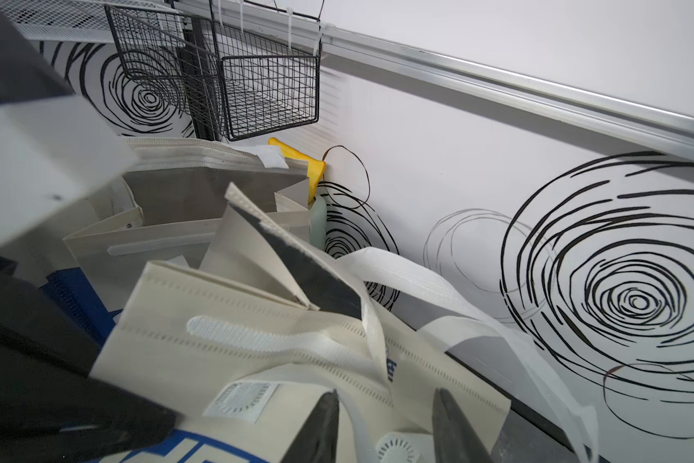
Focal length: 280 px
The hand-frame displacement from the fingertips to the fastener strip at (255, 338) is 0.057 m left, 0.003 m up and 0.025 m forward.
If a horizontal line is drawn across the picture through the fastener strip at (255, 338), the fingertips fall below it.
